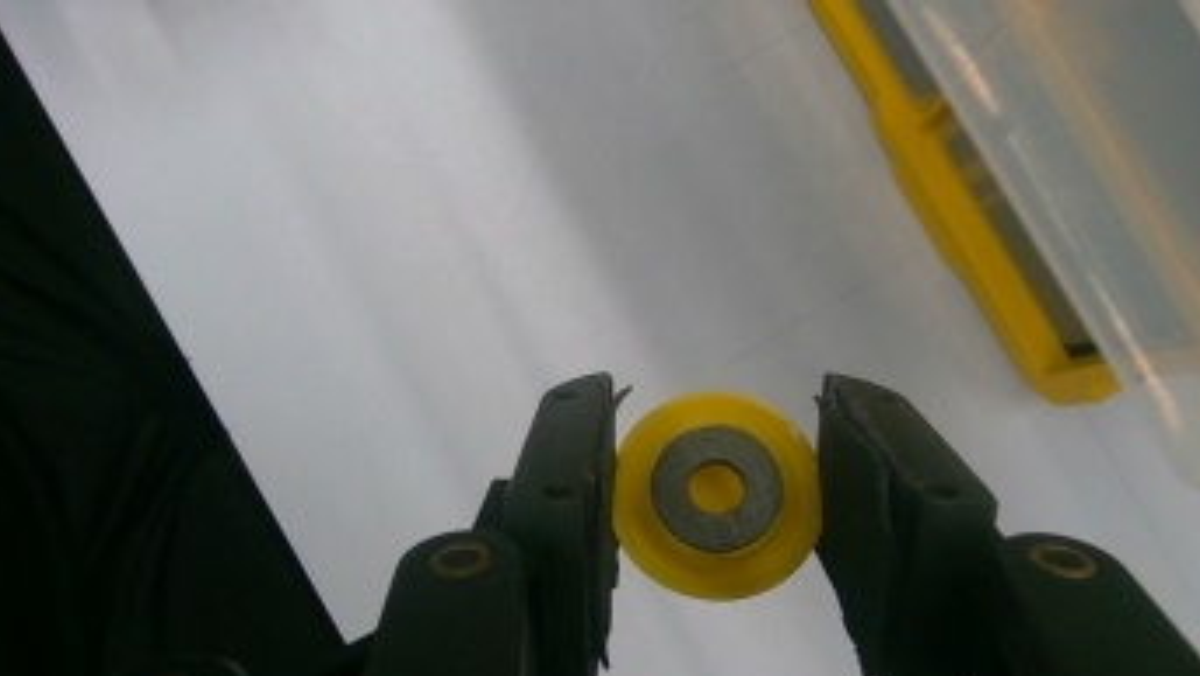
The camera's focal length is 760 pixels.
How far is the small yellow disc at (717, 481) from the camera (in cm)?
9.7
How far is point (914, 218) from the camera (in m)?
0.354
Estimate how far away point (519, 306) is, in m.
0.348
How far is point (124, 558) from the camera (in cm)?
39.1
